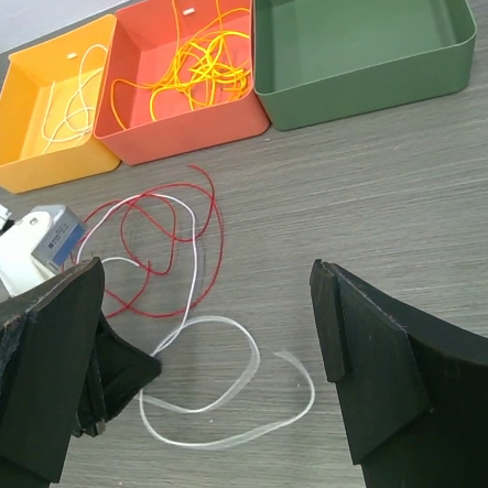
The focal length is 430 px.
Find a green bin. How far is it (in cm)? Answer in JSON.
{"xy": [359, 35], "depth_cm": 44.8}
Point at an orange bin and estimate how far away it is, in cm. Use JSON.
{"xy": [143, 50], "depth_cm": 58.5}
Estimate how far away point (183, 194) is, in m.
0.456
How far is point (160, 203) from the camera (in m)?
0.463
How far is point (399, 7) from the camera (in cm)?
44.3
